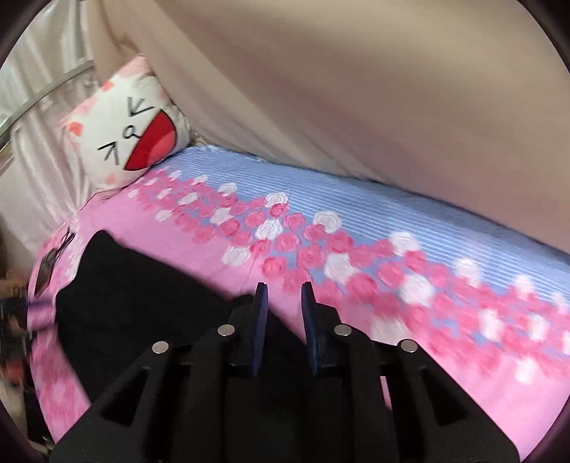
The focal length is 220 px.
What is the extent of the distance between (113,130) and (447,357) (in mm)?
728

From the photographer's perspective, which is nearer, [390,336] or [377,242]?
[390,336]

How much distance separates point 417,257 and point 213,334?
18.1 cm

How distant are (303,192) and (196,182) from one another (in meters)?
0.187

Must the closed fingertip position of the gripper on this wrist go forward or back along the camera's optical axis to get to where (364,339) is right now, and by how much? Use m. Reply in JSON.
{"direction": "back", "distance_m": 0.057}

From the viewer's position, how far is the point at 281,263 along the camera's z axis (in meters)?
0.207

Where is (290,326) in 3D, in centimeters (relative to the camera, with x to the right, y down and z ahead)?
(0.5, 7.2, 16.7)

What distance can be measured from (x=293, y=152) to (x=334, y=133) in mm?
72

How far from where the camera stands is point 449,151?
6.26 inches

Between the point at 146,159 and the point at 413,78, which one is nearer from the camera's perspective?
the point at 413,78

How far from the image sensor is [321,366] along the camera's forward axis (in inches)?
2.63

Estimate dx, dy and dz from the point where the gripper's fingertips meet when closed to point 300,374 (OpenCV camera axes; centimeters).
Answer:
(1.0, 5.8, 0.1)

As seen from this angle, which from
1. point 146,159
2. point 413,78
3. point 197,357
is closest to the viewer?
point 197,357

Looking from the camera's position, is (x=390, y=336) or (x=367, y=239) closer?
(x=390, y=336)

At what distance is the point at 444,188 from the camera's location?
0.646 feet

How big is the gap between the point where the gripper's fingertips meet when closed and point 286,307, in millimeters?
55

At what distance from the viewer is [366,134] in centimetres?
19.7

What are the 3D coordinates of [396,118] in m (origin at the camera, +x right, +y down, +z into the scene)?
(0.101, -0.106, 0.160)

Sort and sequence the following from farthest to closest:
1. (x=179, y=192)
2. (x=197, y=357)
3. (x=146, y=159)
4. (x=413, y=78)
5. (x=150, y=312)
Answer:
(x=146, y=159) > (x=179, y=192) > (x=150, y=312) > (x=413, y=78) > (x=197, y=357)

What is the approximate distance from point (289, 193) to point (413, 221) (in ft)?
0.484

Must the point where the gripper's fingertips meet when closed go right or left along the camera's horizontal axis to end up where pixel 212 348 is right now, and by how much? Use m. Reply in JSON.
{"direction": "left", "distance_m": 0.026}

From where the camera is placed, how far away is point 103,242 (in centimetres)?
27.1

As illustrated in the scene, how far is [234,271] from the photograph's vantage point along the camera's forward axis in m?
0.213

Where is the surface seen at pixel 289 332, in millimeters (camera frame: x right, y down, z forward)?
(4, 73, 157)

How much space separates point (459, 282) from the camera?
0.149m

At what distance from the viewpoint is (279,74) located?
0.192 meters

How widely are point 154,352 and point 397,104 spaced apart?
0.749 ft
